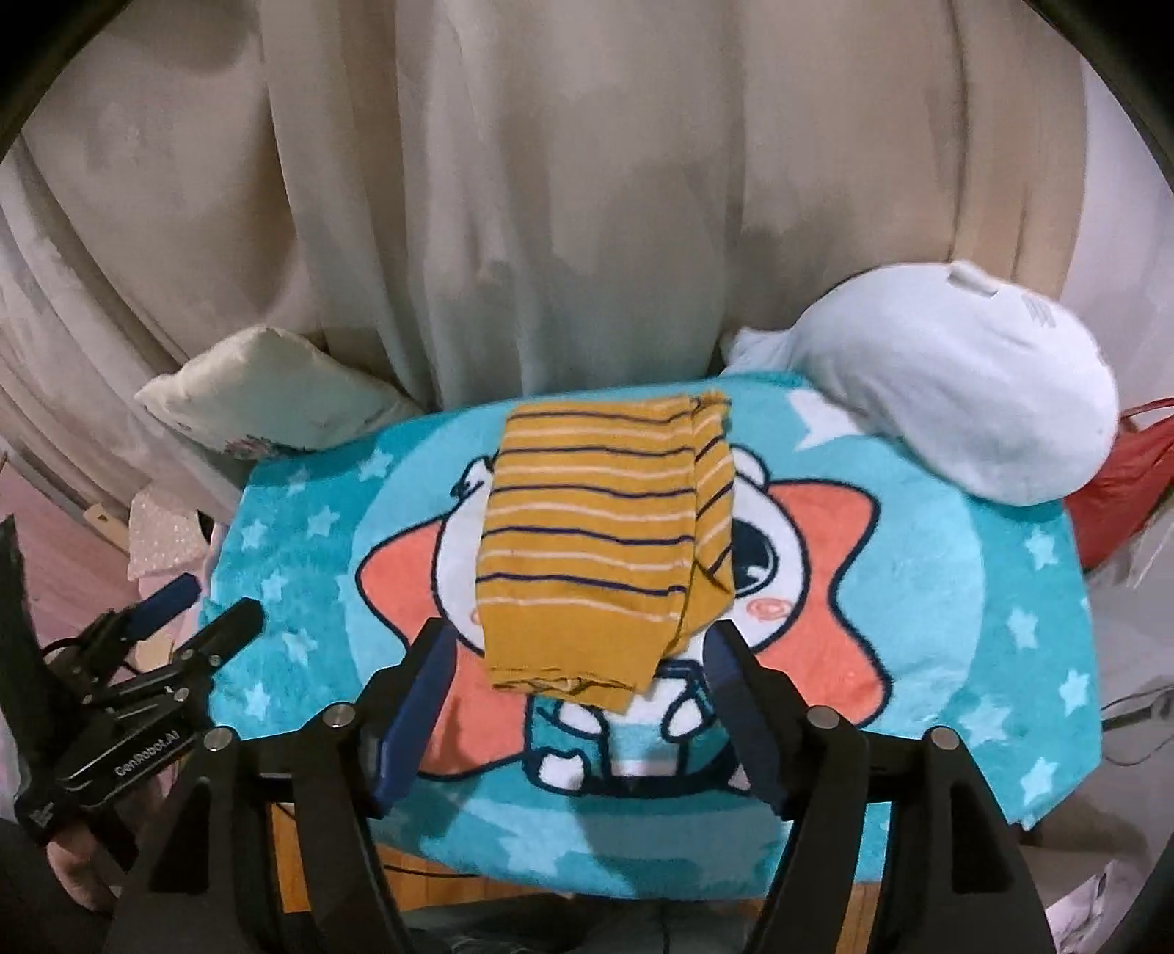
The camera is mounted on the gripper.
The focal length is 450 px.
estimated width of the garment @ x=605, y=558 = 21 cm
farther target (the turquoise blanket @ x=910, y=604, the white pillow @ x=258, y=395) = The white pillow
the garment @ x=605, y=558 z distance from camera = 36 cm
